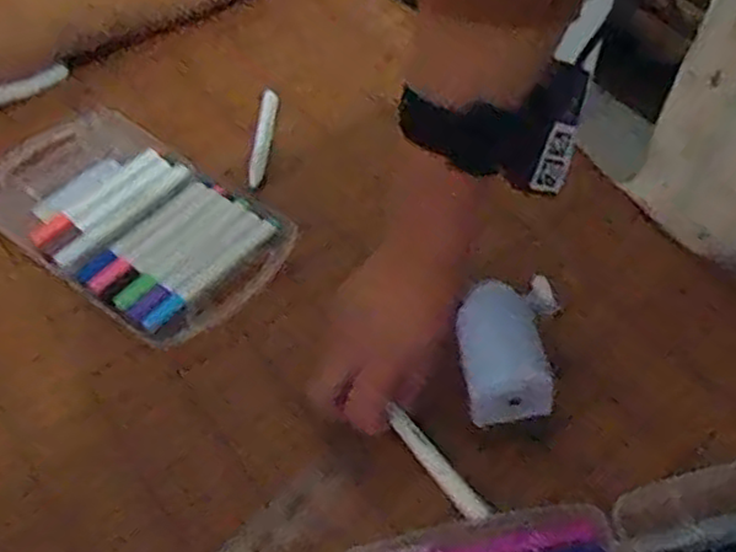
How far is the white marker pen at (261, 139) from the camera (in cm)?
61.6
